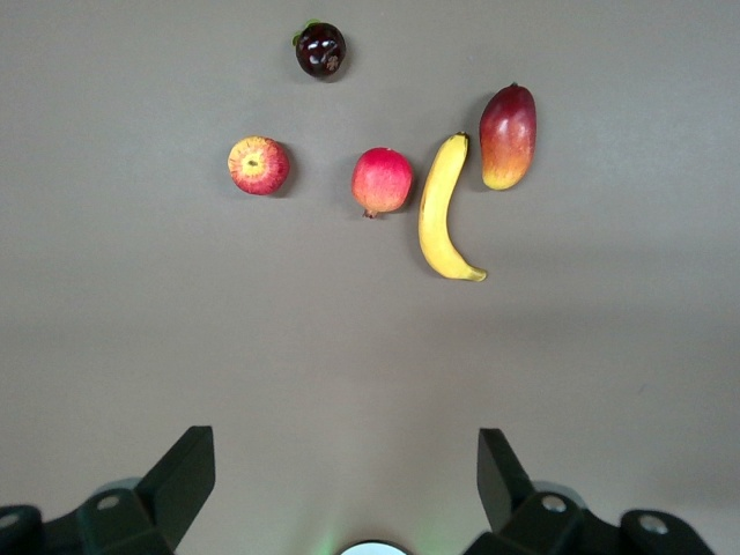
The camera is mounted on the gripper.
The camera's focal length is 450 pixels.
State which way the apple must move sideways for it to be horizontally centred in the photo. right
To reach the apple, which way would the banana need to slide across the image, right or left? left
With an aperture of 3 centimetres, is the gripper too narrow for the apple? yes
